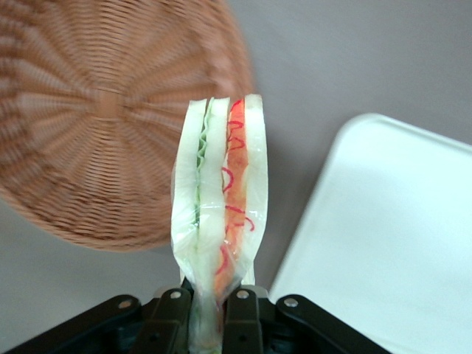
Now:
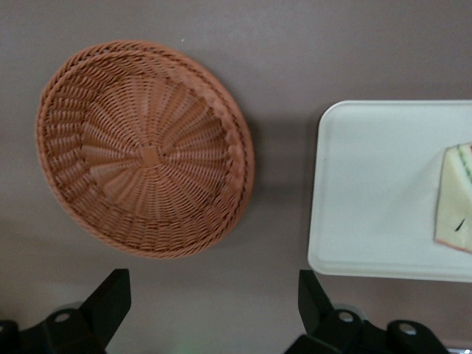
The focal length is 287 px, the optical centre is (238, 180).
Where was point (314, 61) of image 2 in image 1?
[360, 55]
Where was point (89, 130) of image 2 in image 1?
[38, 41]
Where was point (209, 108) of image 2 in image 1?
[209, 67]
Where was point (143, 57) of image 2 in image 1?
out of view
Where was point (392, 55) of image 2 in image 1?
[454, 81]
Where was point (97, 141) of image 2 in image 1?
[43, 60]
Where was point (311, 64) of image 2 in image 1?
[355, 57]
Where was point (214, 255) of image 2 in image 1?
[152, 261]
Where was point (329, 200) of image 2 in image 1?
[317, 234]
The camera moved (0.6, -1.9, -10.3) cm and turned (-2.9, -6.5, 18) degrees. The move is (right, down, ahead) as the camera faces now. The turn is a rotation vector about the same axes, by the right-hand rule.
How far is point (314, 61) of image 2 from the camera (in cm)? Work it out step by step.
Same point in image 1: (360, 55)
Lens distortion: small
Without the rotation = (360, 55) rotated by (2.9, 6.5, -18) degrees = (352, -9)
Parallax in y = -9 - 61 = -70 px
Pixels from centre = -9 - 180 = -189 px
Depth = (focal length × move down - pixels from centre × move ahead) / parallax = (287 × (-1.9) - (-189) × (-10.3)) / (-70) = (-545.3 - 1946.7) / (-70) = -2492 / (-70) = 35.6 cm
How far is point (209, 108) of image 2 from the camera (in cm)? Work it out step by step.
Same point in image 1: (209, 67)
Lens distortion: small
Without the rotation = (209, 67) rotated by (2.9, 6.5, -18) degrees = (205, 61)
Parallax in y = 61 - 108 = -47 px
Pixels from centre = 61 - 180 = -119 px
Depth = (focal length × move down - pixels from centre × move ahead) / parallax = (287 × (-1.9) - (-119) × (-10.3)) / (-47) = (-545.3 - 1225.7) / (-47) = -1771 / (-47) = 37.7 cm
